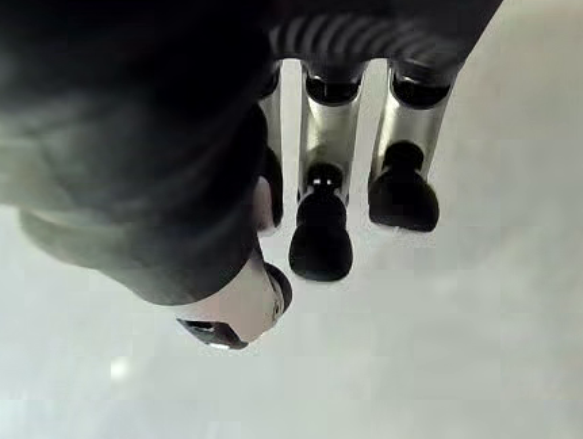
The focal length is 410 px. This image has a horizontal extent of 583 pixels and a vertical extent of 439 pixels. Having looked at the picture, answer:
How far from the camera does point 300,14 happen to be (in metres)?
0.07

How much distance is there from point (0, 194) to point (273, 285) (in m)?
0.06

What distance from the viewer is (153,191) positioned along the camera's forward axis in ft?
0.19

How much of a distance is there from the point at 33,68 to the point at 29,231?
27 mm

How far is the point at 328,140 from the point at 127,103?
84mm

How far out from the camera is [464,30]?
0.08 meters

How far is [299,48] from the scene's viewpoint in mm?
78

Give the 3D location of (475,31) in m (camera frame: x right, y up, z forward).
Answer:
(0.038, 0.039, 0.082)

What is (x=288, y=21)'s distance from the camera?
0.07m

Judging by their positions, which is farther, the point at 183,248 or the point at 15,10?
the point at 183,248

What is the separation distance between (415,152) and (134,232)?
0.275 feet

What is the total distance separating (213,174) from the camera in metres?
0.06

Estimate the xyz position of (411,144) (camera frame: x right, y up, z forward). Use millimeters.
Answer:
(35, 22, 116)

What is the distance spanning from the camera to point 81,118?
0.05 m

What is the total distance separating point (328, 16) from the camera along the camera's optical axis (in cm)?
7.0

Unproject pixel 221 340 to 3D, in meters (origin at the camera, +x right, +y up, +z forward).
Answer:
(-0.017, -0.029, 0.098)

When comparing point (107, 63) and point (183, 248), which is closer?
point (107, 63)

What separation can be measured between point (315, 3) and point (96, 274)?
15.8 cm

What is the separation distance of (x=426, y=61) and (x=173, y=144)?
6.3 centimetres

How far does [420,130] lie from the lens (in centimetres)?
11.3

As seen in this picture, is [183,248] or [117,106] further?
[183,248]
